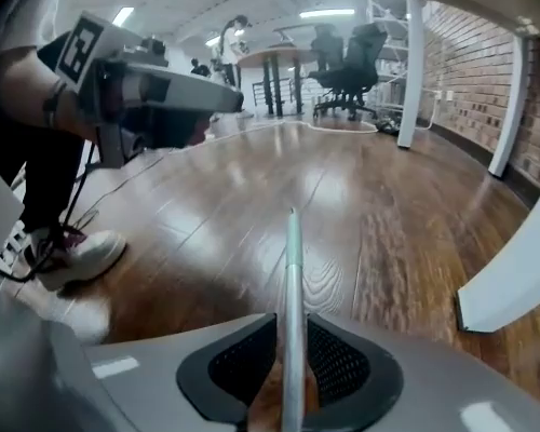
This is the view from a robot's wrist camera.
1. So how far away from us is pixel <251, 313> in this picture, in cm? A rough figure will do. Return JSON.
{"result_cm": 15}
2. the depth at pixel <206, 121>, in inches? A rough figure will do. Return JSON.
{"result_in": 6}
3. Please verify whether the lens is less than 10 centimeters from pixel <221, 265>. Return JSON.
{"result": false}
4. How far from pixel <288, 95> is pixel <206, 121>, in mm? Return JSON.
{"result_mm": 4016}
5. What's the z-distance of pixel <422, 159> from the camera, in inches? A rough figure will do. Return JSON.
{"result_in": 18}
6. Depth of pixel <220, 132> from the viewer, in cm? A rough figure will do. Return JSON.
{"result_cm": 114}
